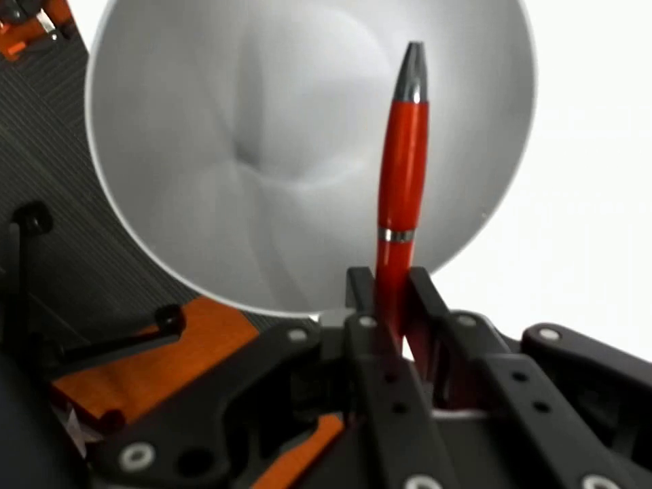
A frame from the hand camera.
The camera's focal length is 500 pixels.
Estimate the distance from the camera to the point at (x=177, y=288). [centimeters]
~117.0 cm.
I'm trying to figure out how much farther back the point at (x=49, y=37) is than the point at (x=275, y=451). Any idea? [centimeters]
~74.6 cm.
Tell me the distance from the viewpoint to the point at (x=383, y=291). [centimeters]
~15.8 cm.
Is the point at (x=53, y=63) more remote from the camera than the point at (x=175, y=248)?
Yep.
From this vantage point, how far off is the point at (x=62, y=89)? [centimeters]
~91.8 cm.
I'd like to know the distance between the point at (x=175, y=248) and the point at (x=62, y=89). [centimeters]
~88.4 cm.
